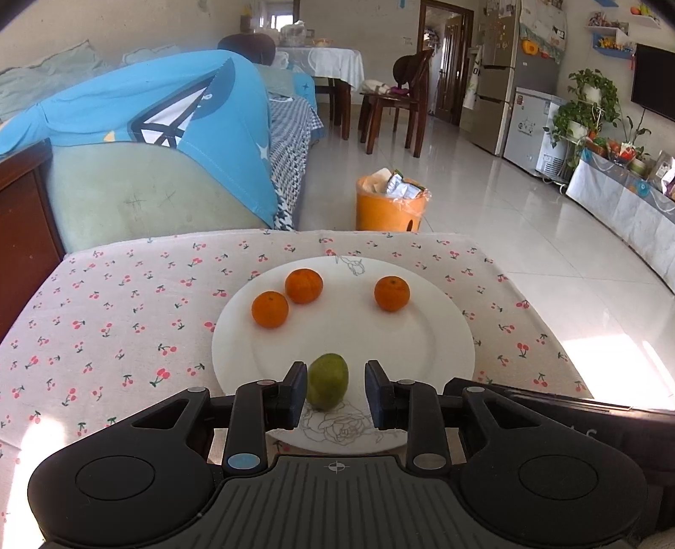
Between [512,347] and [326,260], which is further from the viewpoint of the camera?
[326,260]

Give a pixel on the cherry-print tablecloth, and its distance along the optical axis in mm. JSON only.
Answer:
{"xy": [125, 321], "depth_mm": 250}

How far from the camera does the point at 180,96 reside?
27.0 cm

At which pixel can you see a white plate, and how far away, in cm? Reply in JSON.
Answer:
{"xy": [438, 338], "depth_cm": 24.6}

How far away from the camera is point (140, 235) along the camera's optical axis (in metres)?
0.36

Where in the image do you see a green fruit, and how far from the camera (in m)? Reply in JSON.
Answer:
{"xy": [327, 381], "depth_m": 0.173}

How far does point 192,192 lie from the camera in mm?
336

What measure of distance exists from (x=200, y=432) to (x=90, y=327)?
26.0 cm

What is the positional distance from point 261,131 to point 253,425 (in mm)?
332

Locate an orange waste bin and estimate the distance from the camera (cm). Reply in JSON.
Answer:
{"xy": [387, 204], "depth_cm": 75.4}

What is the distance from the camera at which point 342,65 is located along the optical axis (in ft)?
6.58

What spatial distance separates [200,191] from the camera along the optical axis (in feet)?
1.10

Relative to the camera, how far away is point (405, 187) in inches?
30.12

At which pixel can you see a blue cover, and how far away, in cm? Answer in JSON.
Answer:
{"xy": [159, 126], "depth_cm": 28.2}

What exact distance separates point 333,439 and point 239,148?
0.30m

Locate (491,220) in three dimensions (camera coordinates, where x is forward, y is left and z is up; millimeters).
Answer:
(1335, -709, 257)

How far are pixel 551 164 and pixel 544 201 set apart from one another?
64.0 centimetres

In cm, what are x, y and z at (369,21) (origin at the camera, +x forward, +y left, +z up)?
(338.6, -44.3, 355.4)

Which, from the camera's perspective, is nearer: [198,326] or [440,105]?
[198,326]

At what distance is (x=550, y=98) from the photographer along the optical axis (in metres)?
1.77

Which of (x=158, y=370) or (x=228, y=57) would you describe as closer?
(x=158, y=370)

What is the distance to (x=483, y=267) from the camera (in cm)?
35.7
